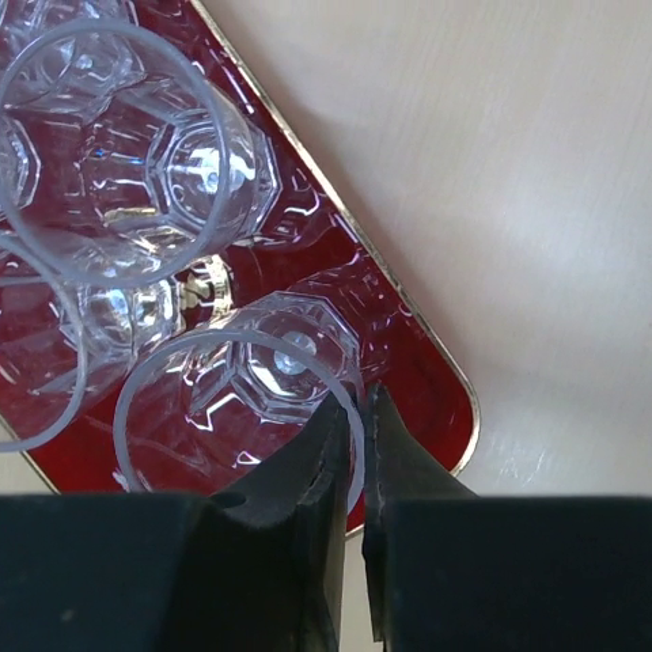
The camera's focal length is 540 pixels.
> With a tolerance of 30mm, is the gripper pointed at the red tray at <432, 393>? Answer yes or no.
no
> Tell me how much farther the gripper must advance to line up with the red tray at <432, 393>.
2.9cm
